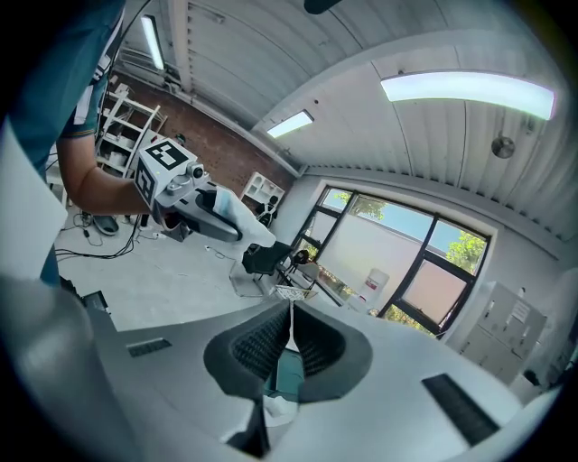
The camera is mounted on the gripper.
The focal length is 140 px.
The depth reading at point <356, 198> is 3.2m.
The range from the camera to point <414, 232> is 2.1m.
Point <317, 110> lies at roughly 1.8m from the camera.
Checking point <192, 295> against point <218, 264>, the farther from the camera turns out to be point <218, 264>.
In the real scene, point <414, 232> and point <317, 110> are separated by 2.8m, point to point.
